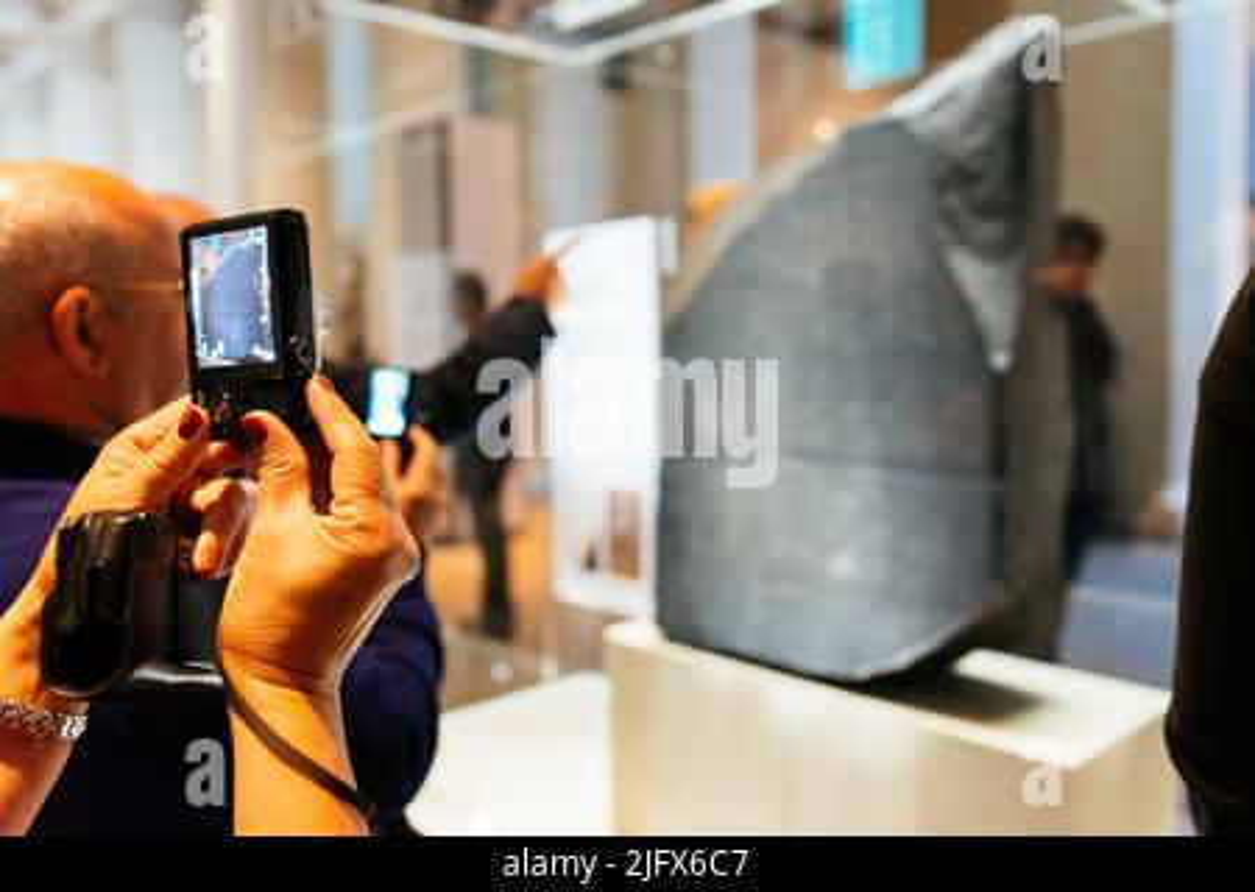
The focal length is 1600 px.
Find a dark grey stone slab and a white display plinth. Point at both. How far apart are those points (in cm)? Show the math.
Dark grey stone slab: at (882, 391), depth ≈ 271.3 cm
White display plinth: at (879, 745), depth ≈ 264.5 cm
Difference in the image plane ≈ 58.8 cm
Depth difference = 271.3 − 264.5 = 6.8 cm
Total distance = √(difference in the image plane² + depth difference²) = √(58.8² + 6.8²) = 59.2 cm
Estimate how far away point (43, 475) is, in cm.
176.8
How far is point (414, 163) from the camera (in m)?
4.057
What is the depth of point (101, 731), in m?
1.760
